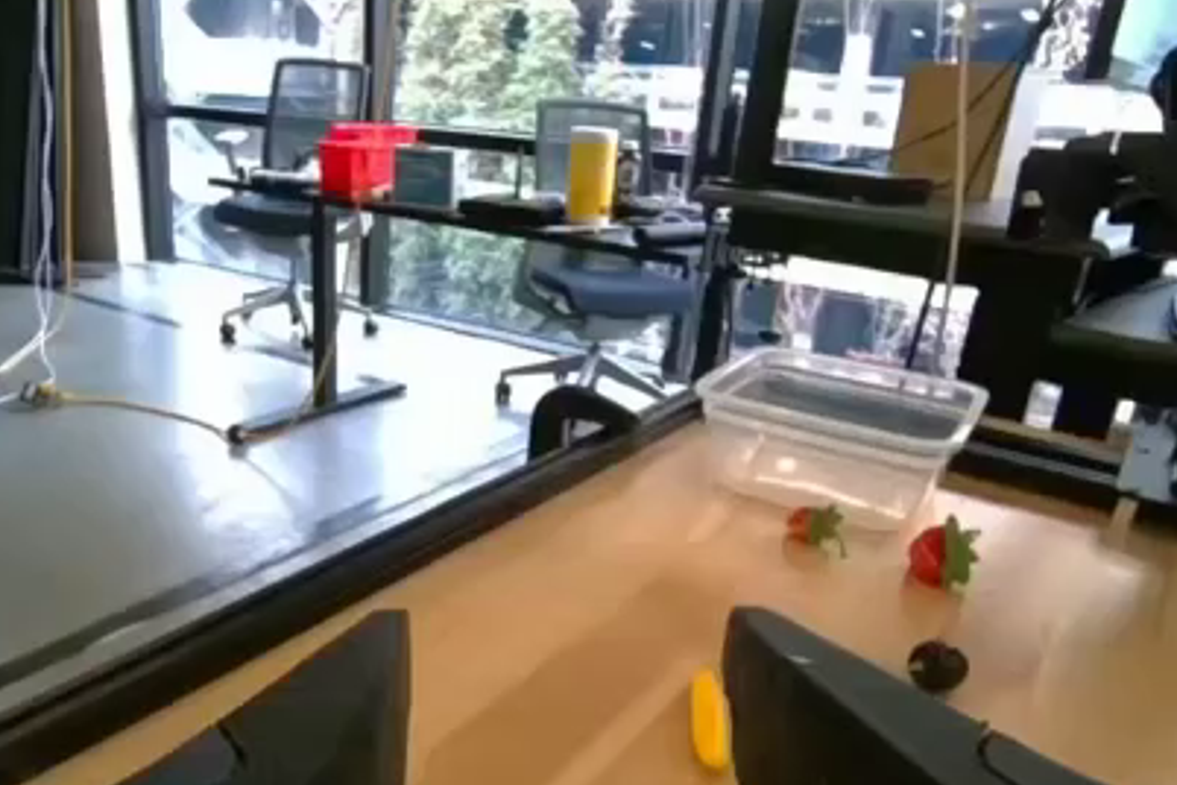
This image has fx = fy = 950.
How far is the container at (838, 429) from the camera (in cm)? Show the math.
Actual size ≈ 14.5 cm
Opposite edges: (707, 412), (945, 462)
Apparent size = √((945 − 707)² + (462 − 412)²) = 243 px
Depth = focal length × actual size / apparent size = 950 × 14.5 / 243 = 56.7 cm
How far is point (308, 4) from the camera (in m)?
4.063
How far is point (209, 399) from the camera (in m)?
3.265
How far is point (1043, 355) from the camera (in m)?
0.935
